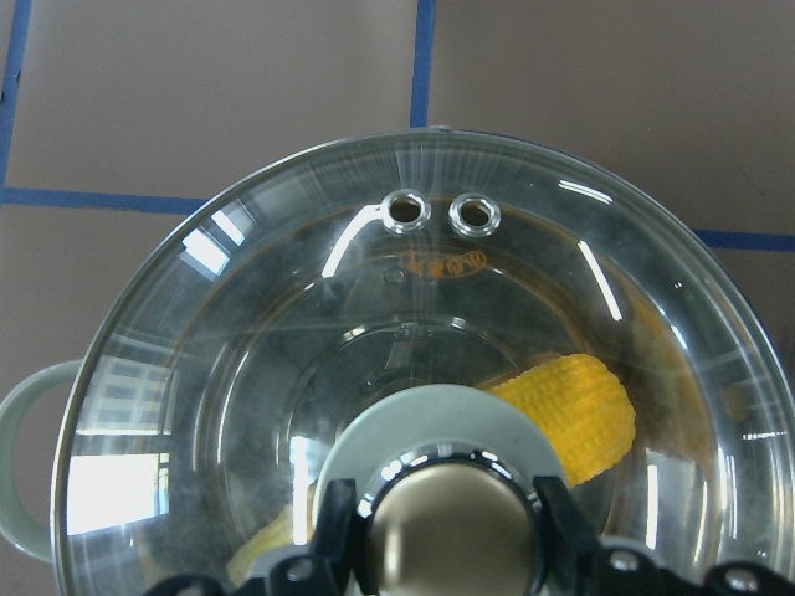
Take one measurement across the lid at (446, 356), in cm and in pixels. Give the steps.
Actual size ≈ 22.9 cm
Edge pixels: (83, 367), (770, 348)
Apparent size = √((770 − 83)² + (367 − 348)²) = 687 px
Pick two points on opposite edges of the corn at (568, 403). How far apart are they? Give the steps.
Actual size ≈ 4.9 cm
Edge pixels: (536, 366), (619, 460)
Apparent size = √((619 − 536)² + (460 − 366)²) = 125 px
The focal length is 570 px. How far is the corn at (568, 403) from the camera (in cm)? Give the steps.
Depth = focal length × actual size / apparent size = 570 × 4.9 / 125 = 22.3 cm
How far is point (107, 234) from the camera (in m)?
0.33
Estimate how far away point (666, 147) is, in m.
0.34
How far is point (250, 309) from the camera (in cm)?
23.0
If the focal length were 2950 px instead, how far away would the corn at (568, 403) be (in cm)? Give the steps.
Depth = focal length × actual size / apparent size = 2950 × 4.9 / 125 = 115.6 cm
